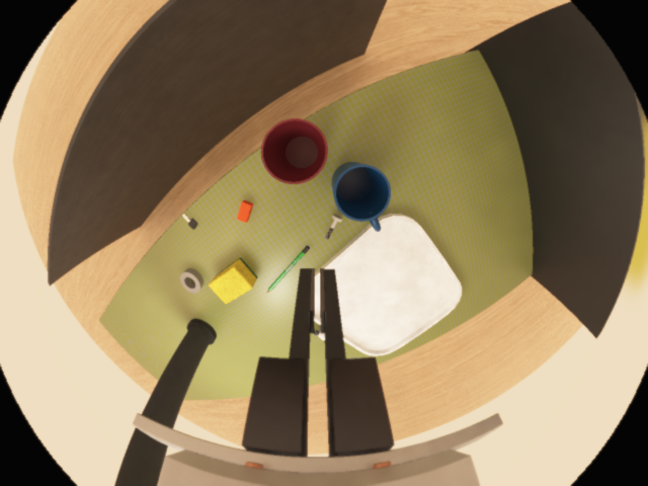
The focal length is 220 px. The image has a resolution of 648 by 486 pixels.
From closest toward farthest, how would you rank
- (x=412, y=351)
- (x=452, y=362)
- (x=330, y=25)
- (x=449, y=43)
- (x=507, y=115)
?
(x=507, y=115) < (x=330, y=25) < (x=449, y=43) < (x=412, y=351) < (x=452, y=362)

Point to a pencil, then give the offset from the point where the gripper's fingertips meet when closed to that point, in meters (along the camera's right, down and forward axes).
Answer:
(289, 268), offset (-0.064, 0.026, 0.271)

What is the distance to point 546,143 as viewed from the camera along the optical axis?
219 millimetres

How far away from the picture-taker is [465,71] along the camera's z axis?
255 millimetres

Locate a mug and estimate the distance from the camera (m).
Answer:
(360, 192), 0.358 m

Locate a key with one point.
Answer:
[190, 222]

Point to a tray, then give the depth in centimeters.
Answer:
(390, 286), 43.3 centimeters

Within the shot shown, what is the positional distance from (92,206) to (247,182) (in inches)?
25.58

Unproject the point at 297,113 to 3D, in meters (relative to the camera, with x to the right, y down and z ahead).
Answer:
(-0.123, -0.593, 0.860)

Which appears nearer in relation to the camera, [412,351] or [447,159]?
[447,159]

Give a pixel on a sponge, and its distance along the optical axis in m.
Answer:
(233, 280), 0.389 m

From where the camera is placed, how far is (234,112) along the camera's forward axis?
701 millimetres

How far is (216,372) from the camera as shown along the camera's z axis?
1.966 feet

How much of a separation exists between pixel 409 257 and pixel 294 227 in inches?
9.20

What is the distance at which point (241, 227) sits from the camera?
0.388 metres

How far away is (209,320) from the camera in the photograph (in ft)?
1.611

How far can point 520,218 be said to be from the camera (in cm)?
36.8

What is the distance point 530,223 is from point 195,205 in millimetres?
785

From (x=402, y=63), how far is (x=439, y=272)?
0.995m

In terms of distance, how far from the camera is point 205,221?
0.384 meters

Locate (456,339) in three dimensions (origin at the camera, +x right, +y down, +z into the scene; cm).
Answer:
(111.3, 81.5, 144.8)

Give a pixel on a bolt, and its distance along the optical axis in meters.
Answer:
[333,225], 0.371 meters

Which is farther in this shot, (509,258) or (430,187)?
(509,258)
